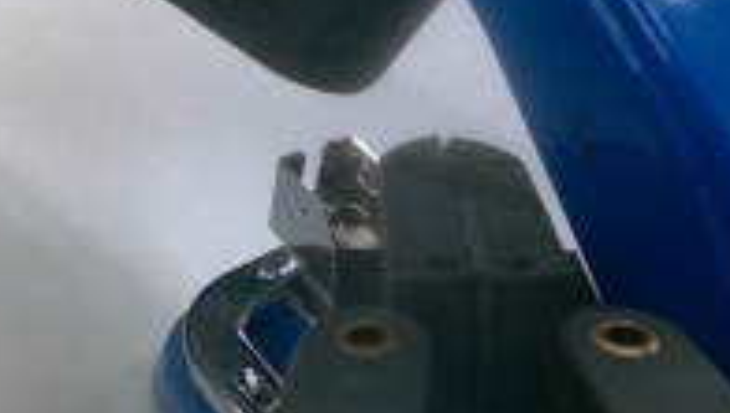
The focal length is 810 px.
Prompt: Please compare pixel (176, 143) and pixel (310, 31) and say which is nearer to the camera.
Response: pixel (310, 31)

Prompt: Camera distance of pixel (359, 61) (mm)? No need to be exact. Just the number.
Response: 91

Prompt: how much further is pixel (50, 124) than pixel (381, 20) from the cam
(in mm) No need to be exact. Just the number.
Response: 107

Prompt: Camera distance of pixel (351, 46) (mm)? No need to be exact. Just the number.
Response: 89

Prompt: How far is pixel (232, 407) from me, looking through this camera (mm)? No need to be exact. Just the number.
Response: 123

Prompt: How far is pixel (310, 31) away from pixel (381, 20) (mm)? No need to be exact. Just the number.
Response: 8

